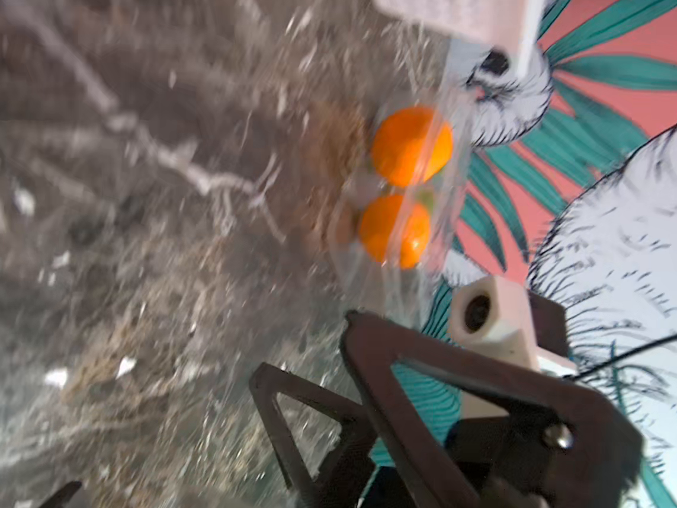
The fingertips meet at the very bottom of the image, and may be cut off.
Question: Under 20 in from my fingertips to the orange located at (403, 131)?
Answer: yes

